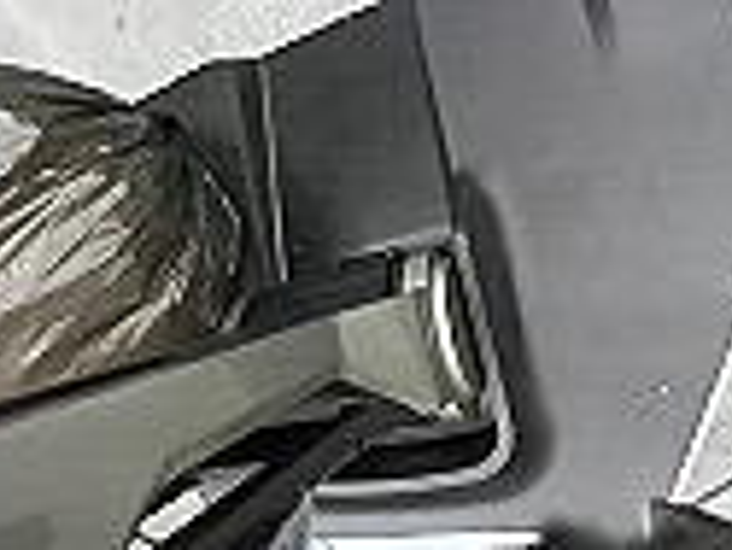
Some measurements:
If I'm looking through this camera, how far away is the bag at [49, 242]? Approximately 31.0 centimetres.
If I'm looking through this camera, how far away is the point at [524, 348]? Approximately 37.6 centimetres.
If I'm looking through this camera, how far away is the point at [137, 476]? Approximately 16.9 centimetres.
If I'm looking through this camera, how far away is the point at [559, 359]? Approximately 36.6 centimetres.
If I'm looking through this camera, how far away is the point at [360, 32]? Approximately 45.9 centimetres.
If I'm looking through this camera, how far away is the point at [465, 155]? Approximately 40.6 centimetres.
